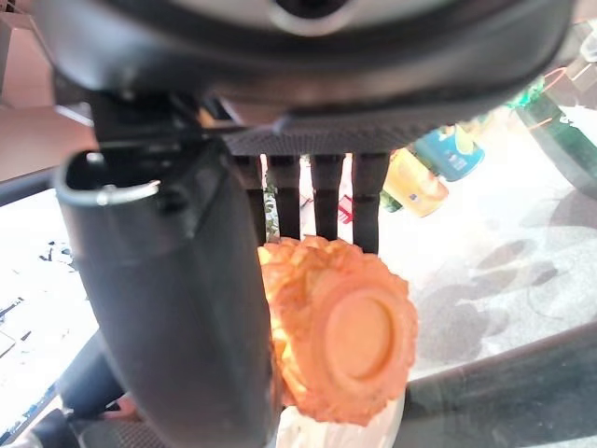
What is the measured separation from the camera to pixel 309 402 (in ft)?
0.32

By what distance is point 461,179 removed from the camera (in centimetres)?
44.6

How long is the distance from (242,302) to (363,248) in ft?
0.28

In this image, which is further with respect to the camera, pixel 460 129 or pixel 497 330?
pixel 460 129

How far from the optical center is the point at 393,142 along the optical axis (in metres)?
0.07

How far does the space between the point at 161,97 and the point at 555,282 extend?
32.0 centimetres

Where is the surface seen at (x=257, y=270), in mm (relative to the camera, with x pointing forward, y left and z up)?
(74, 10, -10)

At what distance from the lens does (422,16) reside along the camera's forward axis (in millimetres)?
42

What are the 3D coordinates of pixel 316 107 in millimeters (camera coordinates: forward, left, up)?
(52, -4, 23)

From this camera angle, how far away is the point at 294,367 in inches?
3.90

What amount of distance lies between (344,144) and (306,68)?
3.0cm

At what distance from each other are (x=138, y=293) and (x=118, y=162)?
0.03 m

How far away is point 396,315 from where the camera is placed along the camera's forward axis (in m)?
0.12

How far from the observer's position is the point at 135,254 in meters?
0.05

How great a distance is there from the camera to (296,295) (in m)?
0.11

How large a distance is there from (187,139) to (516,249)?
1.127 feet

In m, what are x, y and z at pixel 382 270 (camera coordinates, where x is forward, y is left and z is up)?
(0.123, -0.038, -0.016)

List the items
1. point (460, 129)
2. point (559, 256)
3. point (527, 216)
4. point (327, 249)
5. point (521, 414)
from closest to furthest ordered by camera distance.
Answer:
point (327, 249), point (521, 414), point (559, 256), point (527, 216), point (460, 129)

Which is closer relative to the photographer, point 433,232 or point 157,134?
point 157,134

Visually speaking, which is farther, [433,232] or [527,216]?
[433,232]

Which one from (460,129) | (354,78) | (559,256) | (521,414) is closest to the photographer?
(354,78)

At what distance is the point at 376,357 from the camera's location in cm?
11.2
